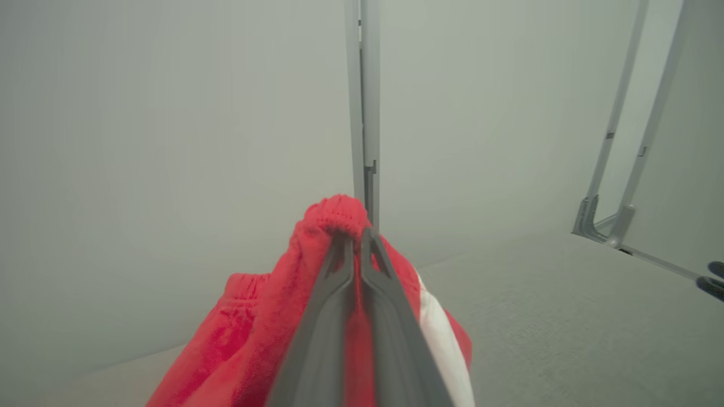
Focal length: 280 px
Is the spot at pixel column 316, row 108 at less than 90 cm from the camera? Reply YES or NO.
YES

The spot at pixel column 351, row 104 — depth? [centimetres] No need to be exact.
61 cm

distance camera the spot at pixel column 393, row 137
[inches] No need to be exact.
27 in

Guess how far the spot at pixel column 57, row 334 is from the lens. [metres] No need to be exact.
0.48 m

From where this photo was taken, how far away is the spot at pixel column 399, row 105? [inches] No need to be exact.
26 in

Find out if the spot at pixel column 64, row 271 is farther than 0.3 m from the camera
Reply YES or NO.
YES

